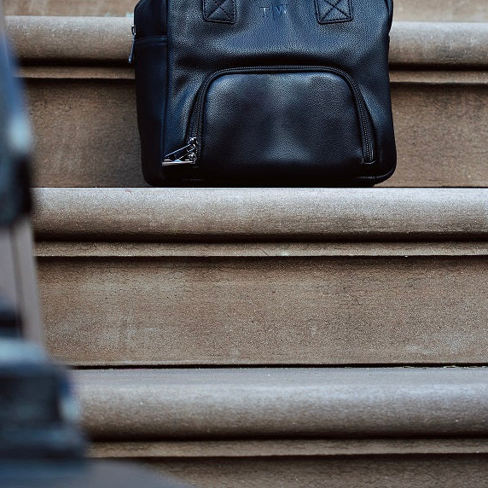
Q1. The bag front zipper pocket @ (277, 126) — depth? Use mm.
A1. 2885 mm

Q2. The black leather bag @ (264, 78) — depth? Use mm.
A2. 2901 mm

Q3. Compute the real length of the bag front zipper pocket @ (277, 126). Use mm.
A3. 254 mm

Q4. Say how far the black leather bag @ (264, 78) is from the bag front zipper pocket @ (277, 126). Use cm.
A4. 7.2 cm

